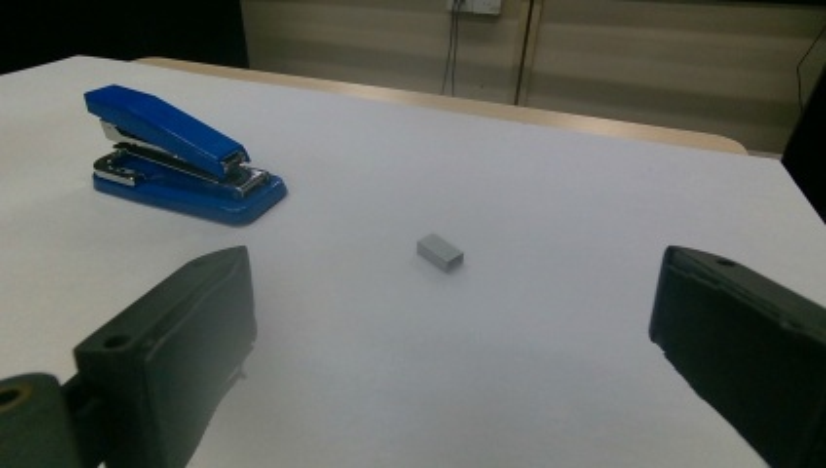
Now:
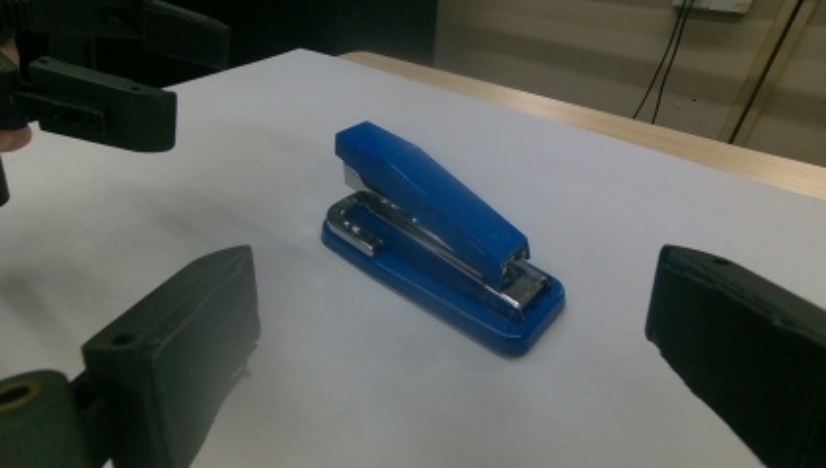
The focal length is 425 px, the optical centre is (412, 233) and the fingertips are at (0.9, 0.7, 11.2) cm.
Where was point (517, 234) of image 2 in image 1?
[232, 143]
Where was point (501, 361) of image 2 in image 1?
[233, 229]
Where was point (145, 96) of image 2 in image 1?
out of view
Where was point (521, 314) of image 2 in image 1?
[242, 194]
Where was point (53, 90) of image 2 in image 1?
out of view
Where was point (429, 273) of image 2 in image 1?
[181, 188]
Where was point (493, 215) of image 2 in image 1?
[214, 132]
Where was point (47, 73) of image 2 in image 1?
out of view
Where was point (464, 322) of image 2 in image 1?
[207, 212]
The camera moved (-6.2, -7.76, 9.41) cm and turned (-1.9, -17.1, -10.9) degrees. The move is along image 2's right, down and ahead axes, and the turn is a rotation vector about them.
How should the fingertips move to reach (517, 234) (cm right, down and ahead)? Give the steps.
In image 1: (232, 143)
Lens distortion: small
With the camera's turn undone = (232, 143) rotated by (1.9, 17.1, 10.9) degrees = (387, 116)
Disparity in x = 387 - 517 = -130 px
Pixels from centre = 387 - 412 = -25 px
Depth = (focal length · move right - pixels from centre · move ahead) / disparity = (425 · (-6.2) - (-25) · 9.41) / (-130) = (-2635 - (-235.25)) / (-130) = -2399.75 / (-130) = 18.5 cm
Right of the camera = (x - centre x) · depth / focal length = (517 - 412) · 18.5 / 425 = 4.6 cm
Down from the camera = (y - centre y) · depth / focal length = (234 - 233) · 18.5 / 425 = 0.0 cm
From the fingertips = (right, down, depth) - fingertips = (4.6, 0.0, 18.5) - (0.9, 0.7, 11.2) = (3.7, -0.7, 7.3) cm
Between the fingers? no
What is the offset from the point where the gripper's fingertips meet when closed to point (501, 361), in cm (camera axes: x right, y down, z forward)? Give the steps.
In image 1: (233, 229)
Lens distortion: small
With the camera's turn undone = (233, 229) rotated by (1.9, 17.1, 10.9) degrees = (373, 196)
Disparity in y = 196 - 361 = -165 px
Pixels from centre = 196 - 233 = -37 px
Depth = (focal length · move down - pixels from centre · move ahead) / disparity = (425 · (-7.76) - (-37) · 9.41) / (-165) = (-3298 - (-348.17)) / (-165) = -2949.83 / (-165) = 17.9 cm
Right of the camera = (x - centre x) · depth / focal length = (501 - 412) · 17.9 / 425 = 3.7 cm
Down from the camera = (y - centre y) · depth / focal length = (361 - 233) · 17.9 / 425 = 5.4 cm
From the fingertips = (right, down, depth) - fingertips = (3.7, 5.4, 17.9) - (0.9, 0.7, 11.2) = (2.8, 4.7, 6.7) cm
Between the fingers? no
